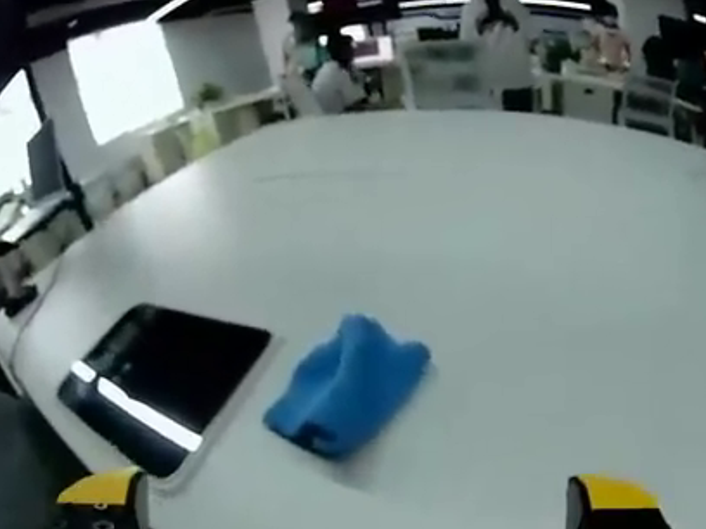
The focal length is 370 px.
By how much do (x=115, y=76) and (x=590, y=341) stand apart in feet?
14.951

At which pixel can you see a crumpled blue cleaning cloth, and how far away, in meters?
(348, 386), 0.206 meters

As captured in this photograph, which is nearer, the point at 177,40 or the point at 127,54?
the point at 127,54

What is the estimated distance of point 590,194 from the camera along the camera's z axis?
465 millimetres

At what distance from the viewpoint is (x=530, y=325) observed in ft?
0.887

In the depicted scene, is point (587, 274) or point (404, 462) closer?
point (404, 462)

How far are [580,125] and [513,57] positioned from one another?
1443 mm

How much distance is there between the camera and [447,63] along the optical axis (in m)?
1.777

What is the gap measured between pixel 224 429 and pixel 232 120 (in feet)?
13.800

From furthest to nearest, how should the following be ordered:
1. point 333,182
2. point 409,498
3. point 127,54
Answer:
point 127,54
point 333,182
point 409,498

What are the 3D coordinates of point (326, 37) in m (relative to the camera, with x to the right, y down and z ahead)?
(-0.204, -1.947, 2.663)

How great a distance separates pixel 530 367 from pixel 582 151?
2.090ft

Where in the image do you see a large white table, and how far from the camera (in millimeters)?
(513, 274), 330 millimeters

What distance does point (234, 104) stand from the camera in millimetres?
3799

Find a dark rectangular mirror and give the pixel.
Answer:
[163,386]

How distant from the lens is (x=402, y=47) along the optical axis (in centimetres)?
177.9

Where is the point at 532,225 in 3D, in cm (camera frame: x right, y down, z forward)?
(21.5, -5.3, 40.4)

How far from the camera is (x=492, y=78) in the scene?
1808mm

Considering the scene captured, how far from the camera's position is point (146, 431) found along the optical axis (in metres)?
0.230

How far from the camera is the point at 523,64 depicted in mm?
1986
